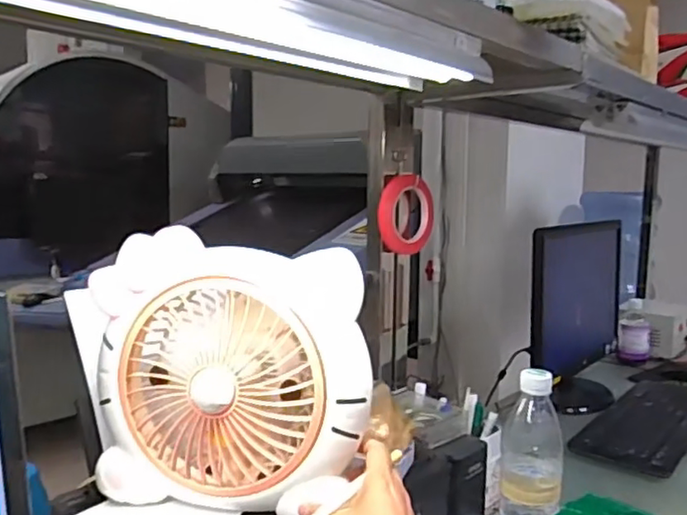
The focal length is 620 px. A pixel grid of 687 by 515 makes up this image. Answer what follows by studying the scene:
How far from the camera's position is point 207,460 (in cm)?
57.4

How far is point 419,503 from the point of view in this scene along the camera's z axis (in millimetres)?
677

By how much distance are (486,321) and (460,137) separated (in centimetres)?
56.7

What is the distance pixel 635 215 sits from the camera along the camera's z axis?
171.5cm

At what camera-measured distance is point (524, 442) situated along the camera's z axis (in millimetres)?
655

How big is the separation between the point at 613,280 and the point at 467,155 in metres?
0.669

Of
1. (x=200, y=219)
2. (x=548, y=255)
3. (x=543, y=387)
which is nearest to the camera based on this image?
(x=543, y=387)

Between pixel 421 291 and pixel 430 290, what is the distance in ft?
0.115

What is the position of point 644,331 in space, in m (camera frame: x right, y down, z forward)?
(0.702, 0.174, 1.410)

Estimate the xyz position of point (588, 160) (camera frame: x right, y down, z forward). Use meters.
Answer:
(0.816, -0.320, 2.022)

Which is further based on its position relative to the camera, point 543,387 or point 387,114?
point 387,114

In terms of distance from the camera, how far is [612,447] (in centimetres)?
97.1

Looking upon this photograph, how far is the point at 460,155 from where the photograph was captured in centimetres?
187.5

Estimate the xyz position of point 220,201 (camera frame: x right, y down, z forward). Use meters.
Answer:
(-0.520, -0.239, 2.659)

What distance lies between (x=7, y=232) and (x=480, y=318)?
6.305 ft

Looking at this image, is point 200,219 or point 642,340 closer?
point 642,340

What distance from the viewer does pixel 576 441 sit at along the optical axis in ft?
3.271

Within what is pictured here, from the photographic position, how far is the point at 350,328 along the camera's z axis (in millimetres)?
548

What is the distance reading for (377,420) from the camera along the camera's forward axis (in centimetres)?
70.8

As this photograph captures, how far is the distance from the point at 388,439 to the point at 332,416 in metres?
0.183

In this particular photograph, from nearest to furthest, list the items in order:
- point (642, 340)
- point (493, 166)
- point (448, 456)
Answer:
point (448, 456) → point (642, 340) → point (493, 166)

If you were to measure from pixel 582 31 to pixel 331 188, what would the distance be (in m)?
1.913

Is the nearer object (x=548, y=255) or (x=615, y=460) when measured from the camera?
(x=615, y=460)
